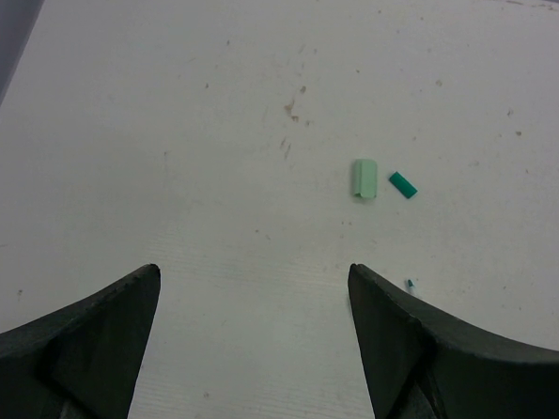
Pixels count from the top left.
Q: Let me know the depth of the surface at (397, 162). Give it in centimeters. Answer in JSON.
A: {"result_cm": 39.7}
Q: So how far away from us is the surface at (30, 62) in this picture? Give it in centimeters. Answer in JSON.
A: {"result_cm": 39.4}
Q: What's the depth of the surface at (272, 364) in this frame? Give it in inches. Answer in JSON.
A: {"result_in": 13.0}
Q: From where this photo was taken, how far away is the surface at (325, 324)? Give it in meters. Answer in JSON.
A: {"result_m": 0.344}
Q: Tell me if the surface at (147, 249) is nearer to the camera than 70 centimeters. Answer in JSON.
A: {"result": true}
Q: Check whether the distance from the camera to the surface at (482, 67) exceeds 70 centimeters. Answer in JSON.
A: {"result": false}
